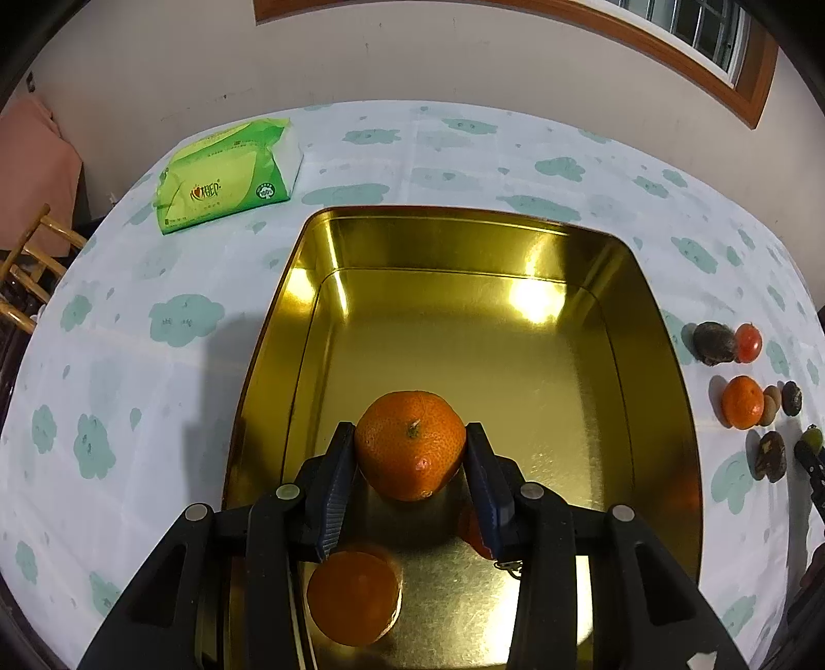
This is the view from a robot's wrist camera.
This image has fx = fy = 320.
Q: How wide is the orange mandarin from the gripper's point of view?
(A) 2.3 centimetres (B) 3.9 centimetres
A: B
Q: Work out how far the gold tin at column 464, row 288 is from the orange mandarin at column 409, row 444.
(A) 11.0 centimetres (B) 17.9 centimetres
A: A
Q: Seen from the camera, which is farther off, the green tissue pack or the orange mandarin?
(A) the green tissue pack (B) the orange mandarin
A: A
